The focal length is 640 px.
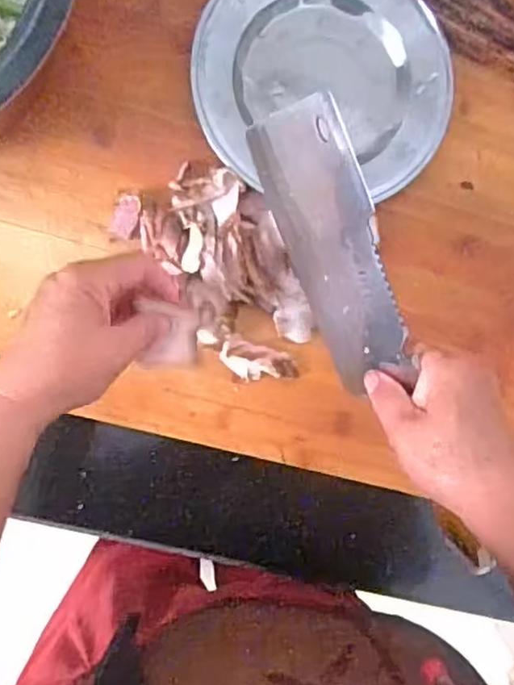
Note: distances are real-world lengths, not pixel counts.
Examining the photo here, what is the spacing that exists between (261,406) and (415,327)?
0.477ft

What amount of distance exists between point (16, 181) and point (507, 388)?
1.437 feet

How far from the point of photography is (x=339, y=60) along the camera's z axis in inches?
21.13

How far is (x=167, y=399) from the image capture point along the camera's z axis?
515 mm

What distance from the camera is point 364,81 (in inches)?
21.20

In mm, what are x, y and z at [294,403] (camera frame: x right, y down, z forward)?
(30, 50, 523)

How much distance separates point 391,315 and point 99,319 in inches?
6.68

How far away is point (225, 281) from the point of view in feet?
1.64

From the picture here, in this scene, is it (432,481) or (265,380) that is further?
(265,380)

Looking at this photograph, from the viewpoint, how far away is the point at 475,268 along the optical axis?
54.7 centimetres

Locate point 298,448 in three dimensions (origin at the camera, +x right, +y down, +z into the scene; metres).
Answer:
(0.033, 0.086, 0.523)

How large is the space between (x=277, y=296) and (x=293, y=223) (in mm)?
95

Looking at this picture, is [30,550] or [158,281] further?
[30,550]

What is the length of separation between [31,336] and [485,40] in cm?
43.5

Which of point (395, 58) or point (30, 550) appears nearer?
point (395, 58)

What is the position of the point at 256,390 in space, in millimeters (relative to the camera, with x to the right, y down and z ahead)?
(-1, 39, 520)

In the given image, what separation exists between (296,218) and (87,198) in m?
0.19

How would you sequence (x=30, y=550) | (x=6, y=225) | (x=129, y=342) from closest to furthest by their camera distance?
1. (x=129, y=342)
2. (x=6, y=225)
3. (x=30, y=550)

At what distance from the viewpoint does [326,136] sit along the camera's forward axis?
347mm

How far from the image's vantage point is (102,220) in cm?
50.9

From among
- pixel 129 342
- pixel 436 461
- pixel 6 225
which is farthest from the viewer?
pixel 6 225

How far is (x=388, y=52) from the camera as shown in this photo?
0.54 m

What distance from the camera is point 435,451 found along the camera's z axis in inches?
13.73
